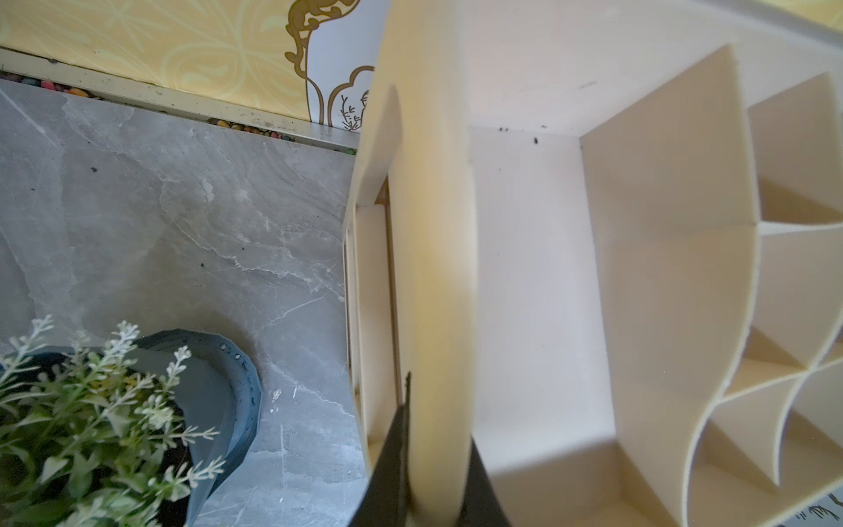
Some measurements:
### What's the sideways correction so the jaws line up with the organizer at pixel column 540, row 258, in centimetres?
5.9 right

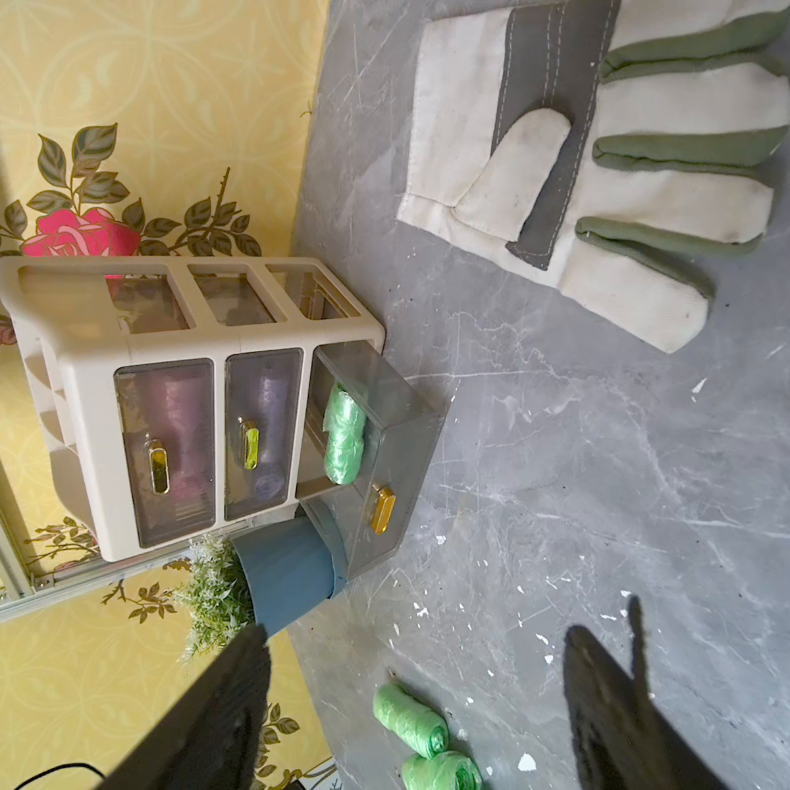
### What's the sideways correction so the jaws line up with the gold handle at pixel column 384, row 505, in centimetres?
2.0 left

